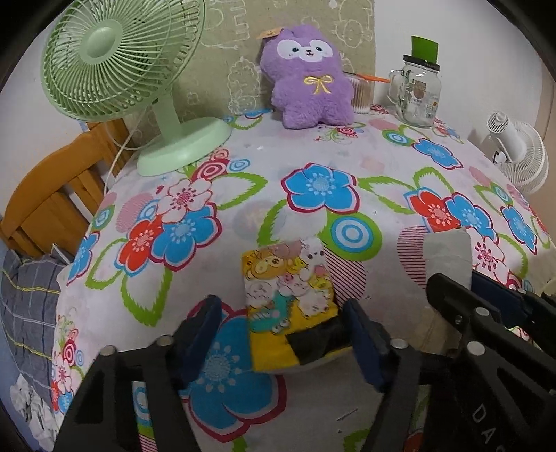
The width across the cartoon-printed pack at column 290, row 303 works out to 5cm.
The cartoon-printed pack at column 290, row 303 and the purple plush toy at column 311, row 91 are 29cm apart.
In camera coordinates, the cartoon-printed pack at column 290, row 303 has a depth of 11cm.
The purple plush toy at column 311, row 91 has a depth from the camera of 25cm.
